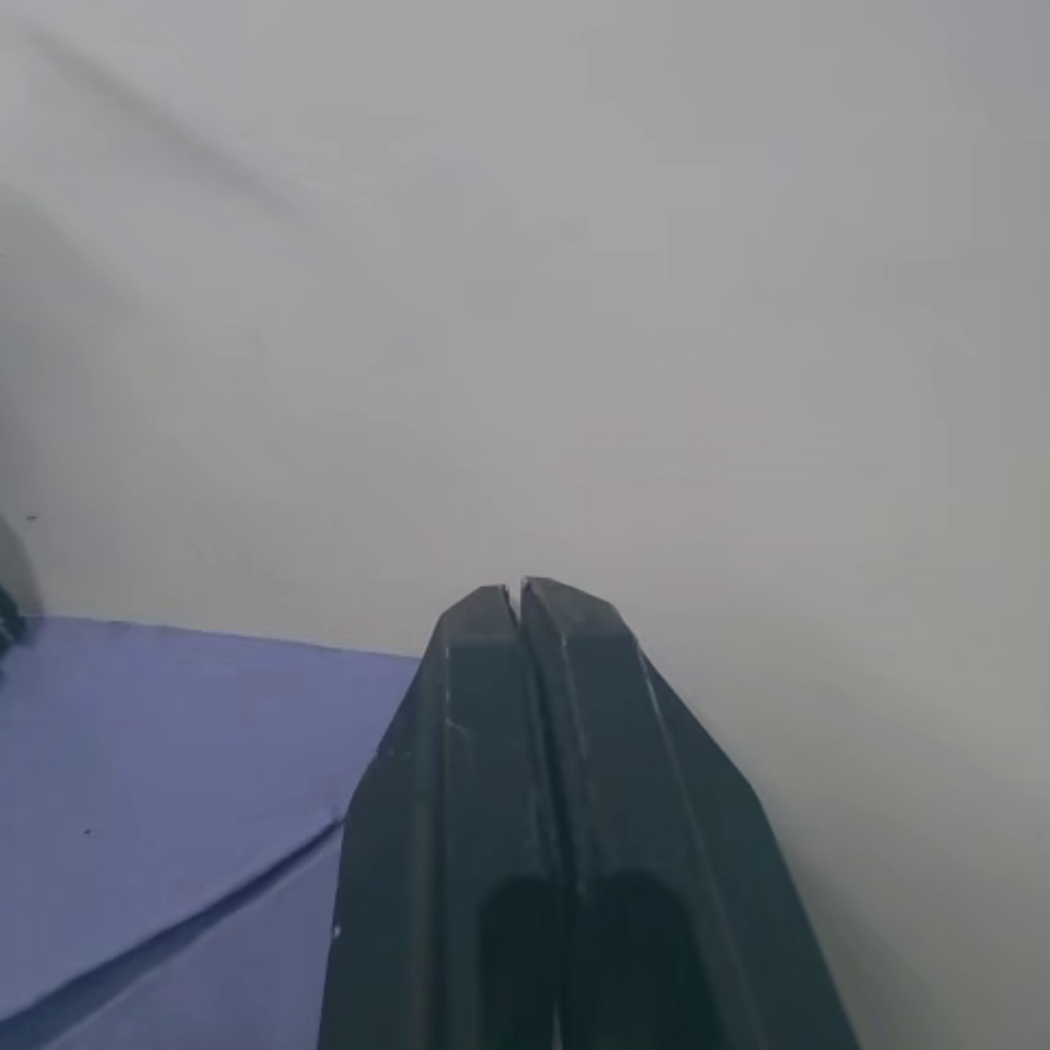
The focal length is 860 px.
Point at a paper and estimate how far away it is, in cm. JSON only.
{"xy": [9, 812], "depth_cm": 9.2}
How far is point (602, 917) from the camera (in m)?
0.059
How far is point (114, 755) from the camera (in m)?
0.094
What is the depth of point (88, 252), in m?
0.148
